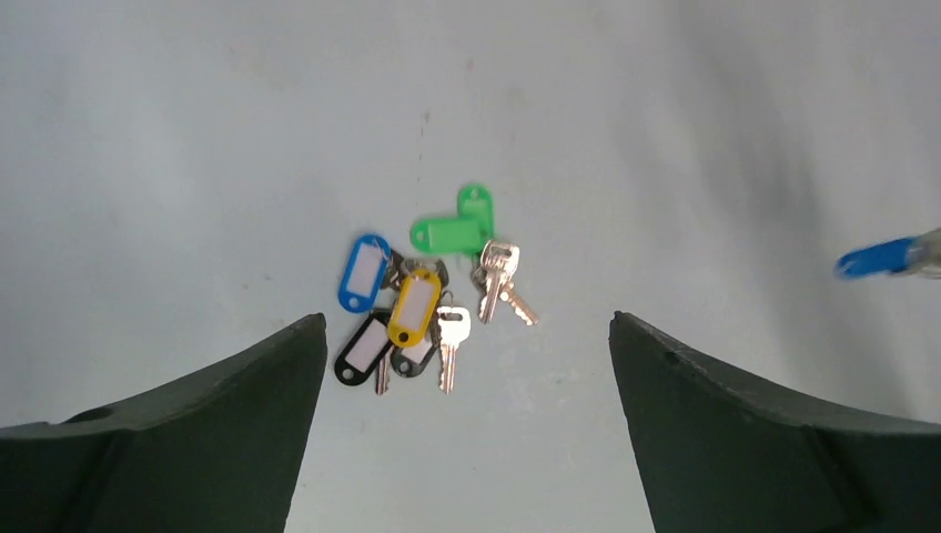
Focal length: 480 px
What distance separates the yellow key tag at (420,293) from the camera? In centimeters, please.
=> 28.9 centimeters.
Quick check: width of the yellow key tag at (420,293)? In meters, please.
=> 0.023 meters.
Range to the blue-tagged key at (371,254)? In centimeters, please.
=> 28.8 centimeters.
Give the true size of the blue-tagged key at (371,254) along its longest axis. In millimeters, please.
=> 48 millimeters.
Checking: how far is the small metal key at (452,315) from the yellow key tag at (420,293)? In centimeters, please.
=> 2.6 centimeters.
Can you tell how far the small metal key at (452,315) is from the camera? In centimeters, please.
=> 29.9 centimeters.
